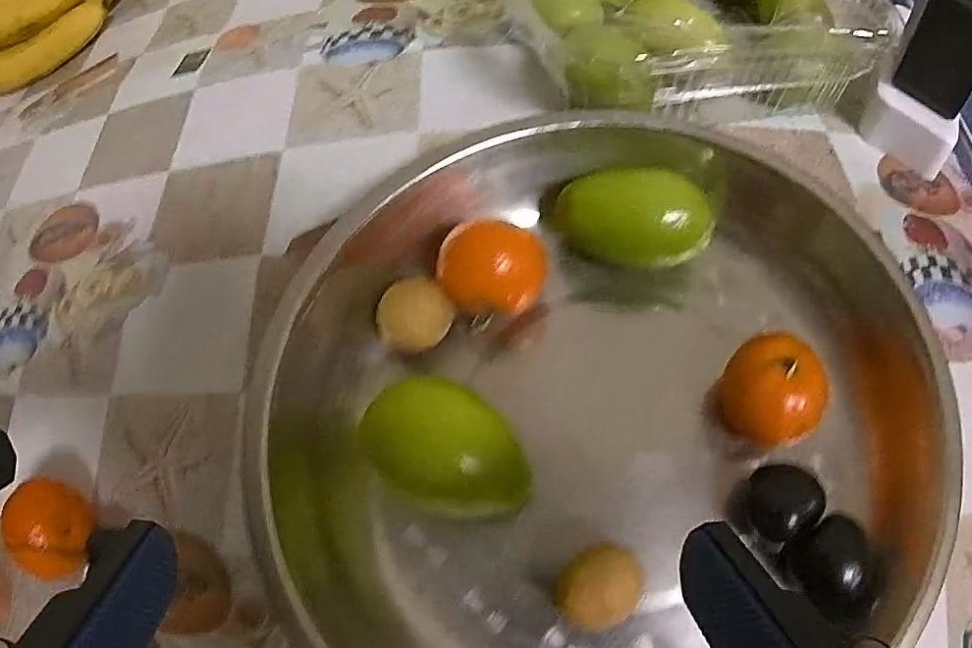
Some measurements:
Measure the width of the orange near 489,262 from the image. approximately 3.7 centimetres
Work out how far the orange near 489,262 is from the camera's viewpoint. approximately 19.7 centimetres
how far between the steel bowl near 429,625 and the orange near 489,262 approximately 12.0 centimetres
